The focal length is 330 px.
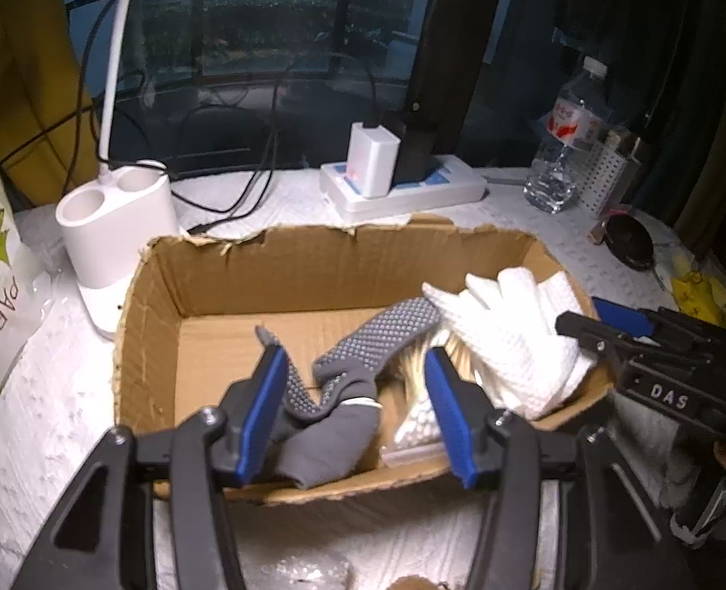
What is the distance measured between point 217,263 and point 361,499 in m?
0.151

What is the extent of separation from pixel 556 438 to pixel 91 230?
250 mm

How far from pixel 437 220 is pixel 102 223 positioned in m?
0.215

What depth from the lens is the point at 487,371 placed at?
0.175m

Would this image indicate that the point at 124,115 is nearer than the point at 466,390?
No

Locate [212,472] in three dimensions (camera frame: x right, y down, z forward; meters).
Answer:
(-0.034, 0.041, 0.061)

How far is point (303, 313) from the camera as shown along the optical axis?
0.216m

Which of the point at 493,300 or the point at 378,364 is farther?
the point at 493,300

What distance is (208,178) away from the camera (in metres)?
0.293

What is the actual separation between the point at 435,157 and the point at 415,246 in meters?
0.231

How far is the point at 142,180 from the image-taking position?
184 mm

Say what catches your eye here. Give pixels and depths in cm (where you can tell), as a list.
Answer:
- water bottle (569, 141)
- white knit glove (510, 339): 17.1 cm
- grey dotted glove (355, 360): 17.6 cm
- torn cardboard box (152, 312): 14.5 cm

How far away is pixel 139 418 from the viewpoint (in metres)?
0.109

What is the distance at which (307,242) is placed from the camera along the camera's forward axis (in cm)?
17.8

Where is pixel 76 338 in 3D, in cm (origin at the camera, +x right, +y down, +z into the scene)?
(-19.9, 3.5, 16.3)

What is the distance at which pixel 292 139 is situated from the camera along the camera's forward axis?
37.5 cm

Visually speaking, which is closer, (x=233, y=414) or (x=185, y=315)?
(x=233, y=414)

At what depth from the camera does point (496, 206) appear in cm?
37.3
